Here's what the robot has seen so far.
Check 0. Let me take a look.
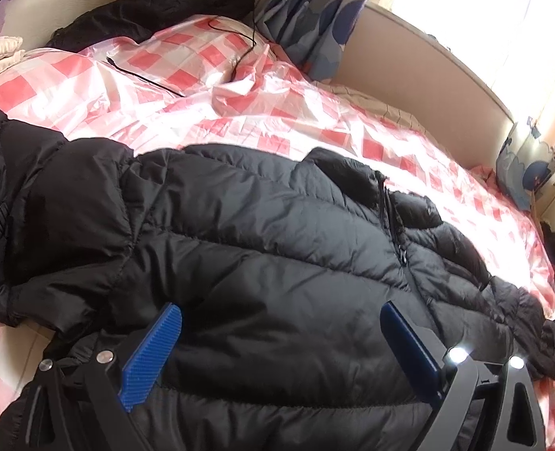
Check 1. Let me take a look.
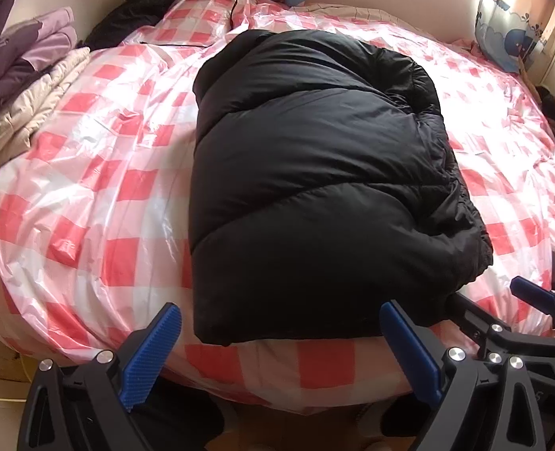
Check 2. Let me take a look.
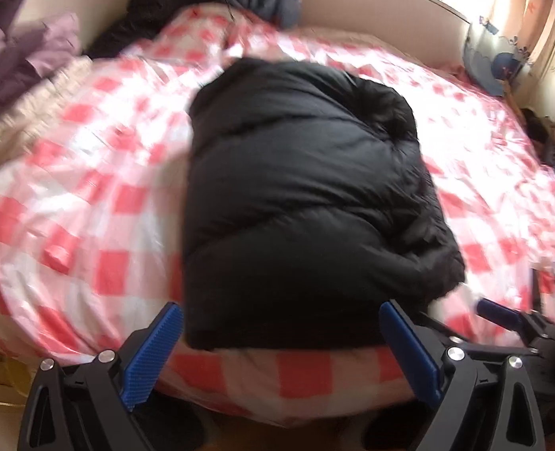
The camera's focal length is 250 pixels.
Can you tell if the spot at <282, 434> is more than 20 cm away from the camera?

yes

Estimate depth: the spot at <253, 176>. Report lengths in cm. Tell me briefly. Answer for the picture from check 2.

I'd estimate 16.8 cm.

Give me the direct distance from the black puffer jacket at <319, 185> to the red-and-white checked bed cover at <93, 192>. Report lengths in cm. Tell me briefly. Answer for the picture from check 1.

That's roughly 29.6 cm.

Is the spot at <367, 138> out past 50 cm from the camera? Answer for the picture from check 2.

no

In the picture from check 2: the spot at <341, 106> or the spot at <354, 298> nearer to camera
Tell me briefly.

Looks like the spot at <354, 298>.

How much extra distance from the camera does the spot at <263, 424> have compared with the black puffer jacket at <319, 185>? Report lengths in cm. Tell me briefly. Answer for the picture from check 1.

35.3 cm.

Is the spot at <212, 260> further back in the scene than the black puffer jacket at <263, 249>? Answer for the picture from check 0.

no

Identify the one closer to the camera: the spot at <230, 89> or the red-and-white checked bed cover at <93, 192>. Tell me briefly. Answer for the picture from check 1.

The closer one is the spot at <230, 89>.

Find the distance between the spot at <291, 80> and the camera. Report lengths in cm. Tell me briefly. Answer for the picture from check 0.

55.2 cm.

